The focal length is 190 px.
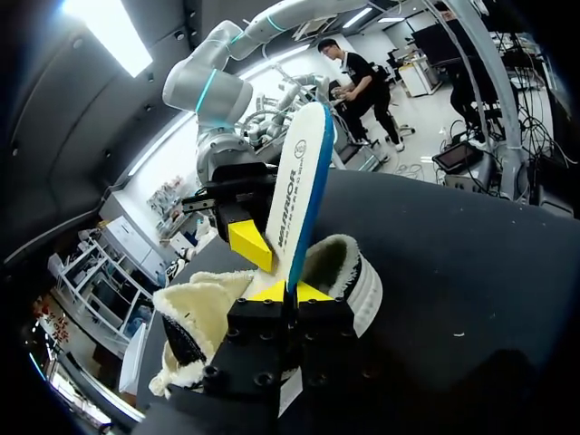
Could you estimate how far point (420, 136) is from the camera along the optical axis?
1672mm

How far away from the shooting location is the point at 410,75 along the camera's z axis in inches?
92.72

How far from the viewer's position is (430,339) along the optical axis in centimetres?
8.0

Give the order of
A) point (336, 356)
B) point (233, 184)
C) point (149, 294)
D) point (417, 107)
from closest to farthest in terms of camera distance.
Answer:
point (336, 356) < point (233, 184) < point (417, 107) < point (149, 294)

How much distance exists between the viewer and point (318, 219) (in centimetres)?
28.7

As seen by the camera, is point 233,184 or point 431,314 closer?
point 431,314

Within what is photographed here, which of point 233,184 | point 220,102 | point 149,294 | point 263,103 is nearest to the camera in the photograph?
point 233,184

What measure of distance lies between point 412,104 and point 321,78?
2305 mm

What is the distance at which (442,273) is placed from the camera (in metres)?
0.108

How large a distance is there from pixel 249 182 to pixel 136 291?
3844 millimetres

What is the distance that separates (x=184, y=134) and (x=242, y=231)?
4846 mm

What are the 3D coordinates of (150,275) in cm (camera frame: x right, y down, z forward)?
(-284.6, 127.5, 295.0)

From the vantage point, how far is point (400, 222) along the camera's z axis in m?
0.178

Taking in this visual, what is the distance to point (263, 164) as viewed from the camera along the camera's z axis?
0.213 metres

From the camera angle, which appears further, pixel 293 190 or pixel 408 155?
pixel 408 155

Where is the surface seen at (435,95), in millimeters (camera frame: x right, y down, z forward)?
(2559, -2092, 2194)

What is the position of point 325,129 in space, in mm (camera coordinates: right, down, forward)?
(17, -41, 87)

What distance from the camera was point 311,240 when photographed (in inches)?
10.19

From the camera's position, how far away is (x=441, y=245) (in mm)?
125

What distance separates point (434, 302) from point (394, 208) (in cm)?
12.2

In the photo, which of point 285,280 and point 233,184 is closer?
point 285,280

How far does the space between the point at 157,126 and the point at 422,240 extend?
503.9 centimetres
